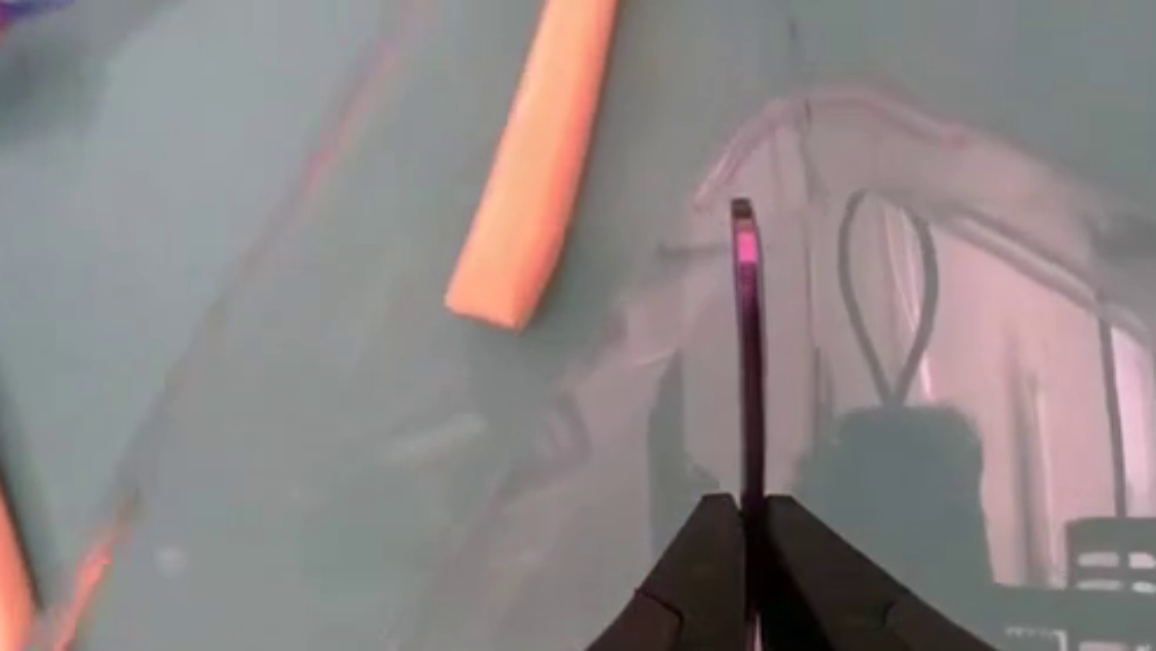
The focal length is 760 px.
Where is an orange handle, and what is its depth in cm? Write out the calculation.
Location: (513, 250)
Endpoints: (502, 145), (582, 172)
Apparent span = √((582 − 502)² + (172 − 145)²) = 84 px
True span ≈ 1.9 cm
Distance from the camera = focal length × true span ÷ apparent span = 760 × 1.9 ÷ 84 = 17.2 cm
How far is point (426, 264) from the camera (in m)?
0.187
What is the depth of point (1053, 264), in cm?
14.7
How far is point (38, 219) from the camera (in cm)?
22.6
